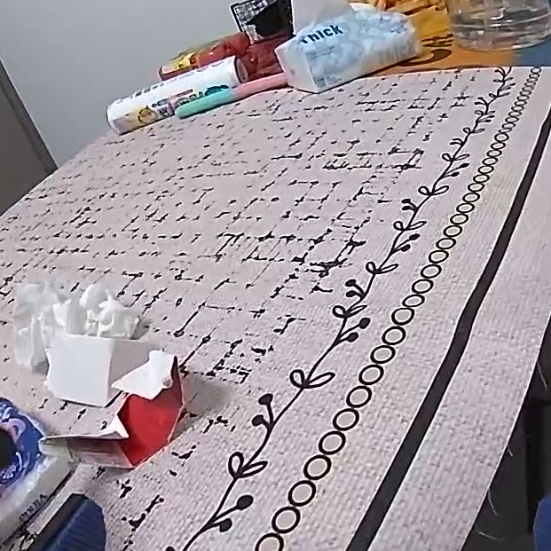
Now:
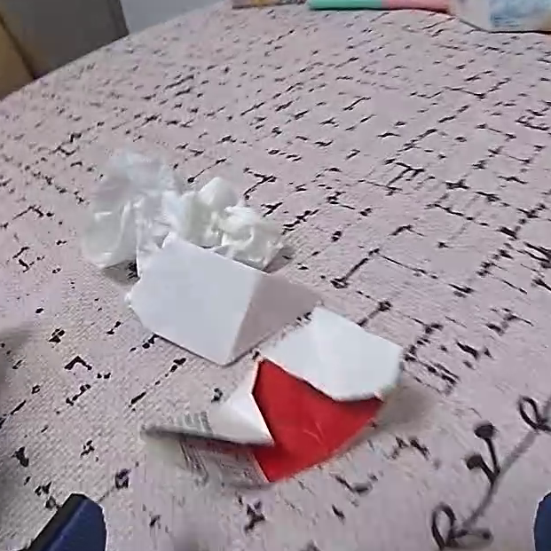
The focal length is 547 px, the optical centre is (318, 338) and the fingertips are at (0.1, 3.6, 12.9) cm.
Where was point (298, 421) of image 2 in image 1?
[148, 424]
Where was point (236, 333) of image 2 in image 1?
[107, 383]
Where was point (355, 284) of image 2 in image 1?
[188, 331]
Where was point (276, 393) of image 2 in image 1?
[135, 412]
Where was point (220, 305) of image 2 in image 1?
[93, 368]
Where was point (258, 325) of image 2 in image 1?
[118, 373]
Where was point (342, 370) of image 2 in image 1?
[156, 382]
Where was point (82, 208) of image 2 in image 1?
[13, 331]
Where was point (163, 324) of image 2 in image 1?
[66, 391]
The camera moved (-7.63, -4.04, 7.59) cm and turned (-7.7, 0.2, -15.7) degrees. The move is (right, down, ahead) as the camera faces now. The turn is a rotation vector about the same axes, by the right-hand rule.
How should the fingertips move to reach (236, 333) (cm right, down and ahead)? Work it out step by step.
Match in image 1: (107, 383)
Lens distortion: too large to triangulate
Depth by eye ≈ 18.6 cm
Right of the camera = (x - centre x) * depth / focal length = (236 - 318) * 18.6 / 547 = -2.8 cm
Down from the camera = (y - centre y) * depth / focal length = (333 - 338) * 18.6 / 547 = -0.2 cm
From the fingertips = (right, down, depth) - fingertips = (-2.8, -0.2, 18.6) - (0.1, 3.6, 12.9) = (-2.9, -3.8, 5.7) cm
Between the fingers? no
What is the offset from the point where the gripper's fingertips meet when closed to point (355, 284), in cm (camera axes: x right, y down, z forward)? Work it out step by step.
Match in image 1: (188, 331)
Lens distortion: small
Corrected for the turn = (188, 331) rotated by (7.7, -0.2, 15.7) degrees = (201, 222)
Disparity in x = 201 - 355 = -154 px
Pixels from centre = 201 - 318 = -117 px
Depth = (focal length * move right - pixels from centre * move ahead) / disparity = (547 * (-7.63) - (-117) * 7.59) / (-154) = (-4173.61 - (-888.03)) / (-154) = -3285.58 / (-154) = 21.3 cm
Right of the camera = (x - centre x) * depth / focal length = (355 - 318) * 21.3 / 547 = 1.4 cm
Down from the camera = (y - centre y) * depth / focal length = (284 - 338) * 21.3 / 547 = -2.1 cm
From the fingertips = (right, down, depth) - fingertips = (1.4, -2.1, 21.3) - (0.1, 3.6, 12.9) = (1.3, -5.7, 8.4) cm
Between the fingers? no
